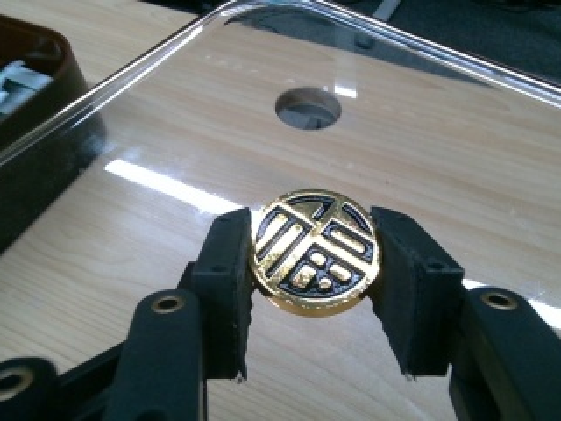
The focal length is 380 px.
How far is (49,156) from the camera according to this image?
22.0 centimetres

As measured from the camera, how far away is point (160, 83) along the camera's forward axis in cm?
30.3

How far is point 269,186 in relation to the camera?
9.52 inches

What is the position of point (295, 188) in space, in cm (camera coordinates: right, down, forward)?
(0.9, -1.4, 24.1)

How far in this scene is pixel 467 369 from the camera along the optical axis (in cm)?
6.8

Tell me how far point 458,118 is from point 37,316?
11.76 inches

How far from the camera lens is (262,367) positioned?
0.584ft

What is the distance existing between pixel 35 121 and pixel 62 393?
0.190m

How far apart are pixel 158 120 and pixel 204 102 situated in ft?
0.121

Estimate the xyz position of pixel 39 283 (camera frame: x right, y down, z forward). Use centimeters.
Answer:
(-12.8, 3.9, 20.1)

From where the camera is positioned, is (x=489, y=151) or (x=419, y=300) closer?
(x=419, y=300)

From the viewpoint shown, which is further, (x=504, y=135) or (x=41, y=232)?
(x=504, y=135)

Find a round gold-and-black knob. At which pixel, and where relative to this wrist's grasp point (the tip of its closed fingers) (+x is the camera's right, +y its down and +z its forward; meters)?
[314, 255], offset (0.000, 0.004, -0.022)

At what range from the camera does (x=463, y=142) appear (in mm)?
269

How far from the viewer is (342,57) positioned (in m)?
0.329

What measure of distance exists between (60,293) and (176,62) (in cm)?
21.0

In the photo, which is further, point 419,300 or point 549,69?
point 549,69

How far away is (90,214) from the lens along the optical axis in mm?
227
